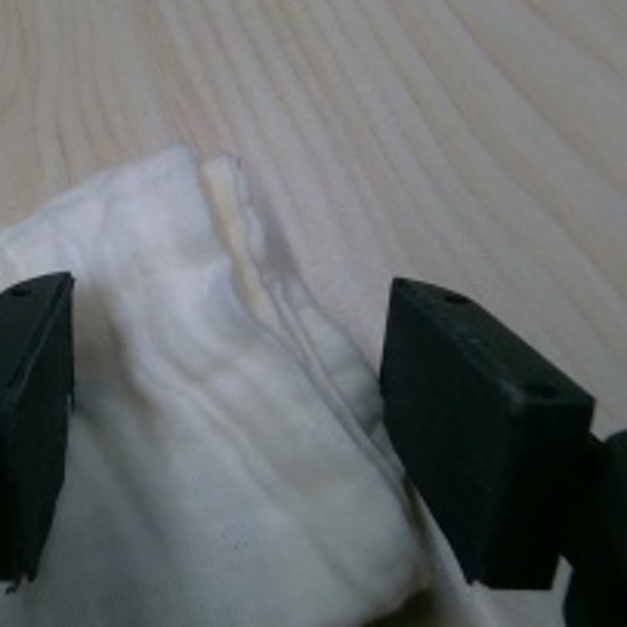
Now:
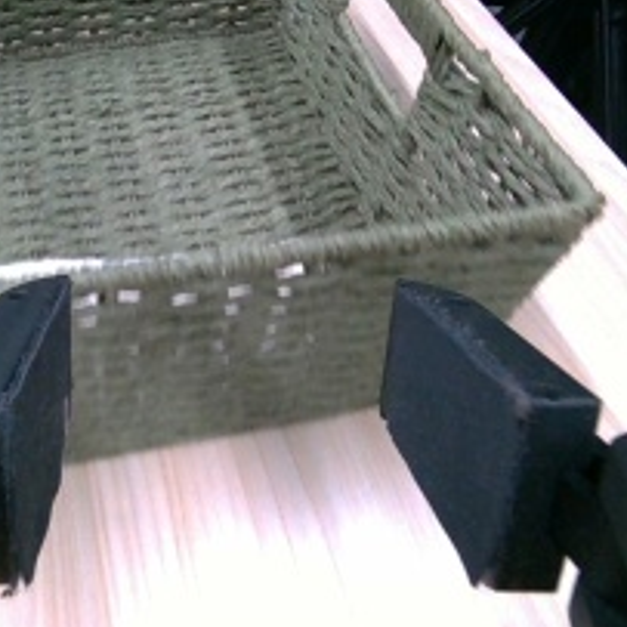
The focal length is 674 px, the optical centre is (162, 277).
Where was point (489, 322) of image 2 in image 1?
on the gripper
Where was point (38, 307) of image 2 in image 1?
on the gripper
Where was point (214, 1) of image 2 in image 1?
out of view
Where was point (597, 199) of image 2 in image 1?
out of view
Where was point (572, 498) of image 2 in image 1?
on the gripper
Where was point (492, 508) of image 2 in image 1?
on the gripper
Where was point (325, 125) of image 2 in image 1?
out of view
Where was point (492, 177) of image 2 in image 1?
out of view
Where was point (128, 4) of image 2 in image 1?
out of view
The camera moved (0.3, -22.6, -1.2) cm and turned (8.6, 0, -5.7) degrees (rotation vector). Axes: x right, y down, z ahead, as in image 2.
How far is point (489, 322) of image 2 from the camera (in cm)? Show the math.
In image 1: it moves with the camera, so can't triangulate
Depth by eye ≈ 8.4 cm
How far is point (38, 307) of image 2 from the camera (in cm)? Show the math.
In image 1: it moves with the camera, so can't triangulate
Depth by eye ≈ 8.6 cm
